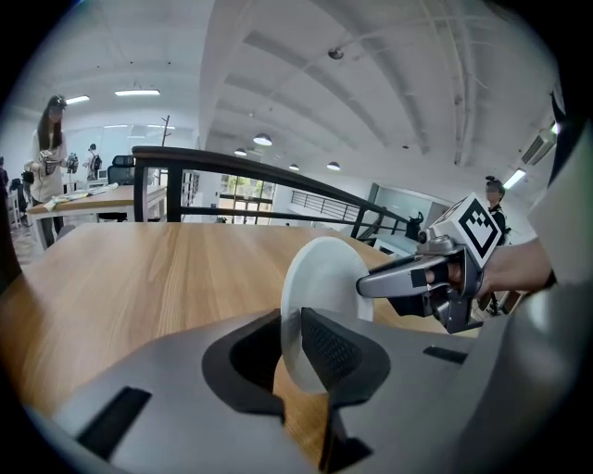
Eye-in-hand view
what is distance of the spot at [351, 123] to the camera
Use feet. Use a full sentence.
The distance from the camera to the spot at [351, 123] is 12.7 feet.

Which one is closer up, the spot at [344, 142] or the spot at [323, 160]? Use a full sentence.
Between the spot at [323, 160] and the spot at [344, 142], the nearer to the camera turns out to be the spot at [344, 142].

Assess if the spot at [221, 281] is at a larger distance from the camera than the spot at [279, 144]. (yes/no)
No

How far does the camera sit from the spot at [172, 182] in feet? Use a full sentence.
The estimated depth of the spot at [172, 182] from the camera is 1.4 feet.

Compute the depth of the spot at [193, 258] in camera coordinates. Use feet. Use a full sentence.
Looking through the camera, the spot at [193, 258] is about 0.9 feet away.

